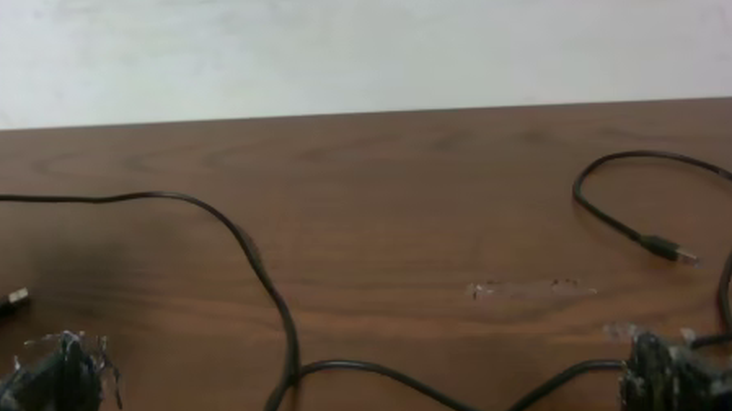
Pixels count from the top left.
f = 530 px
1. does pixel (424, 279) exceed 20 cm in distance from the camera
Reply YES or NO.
YES
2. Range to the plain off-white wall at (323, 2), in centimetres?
54.4 cm
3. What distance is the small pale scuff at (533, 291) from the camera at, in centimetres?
34.6 cm
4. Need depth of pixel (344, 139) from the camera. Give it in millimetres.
555 mm
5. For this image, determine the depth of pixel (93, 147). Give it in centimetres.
59.3 cm
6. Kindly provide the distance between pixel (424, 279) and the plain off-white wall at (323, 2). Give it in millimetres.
329 mm
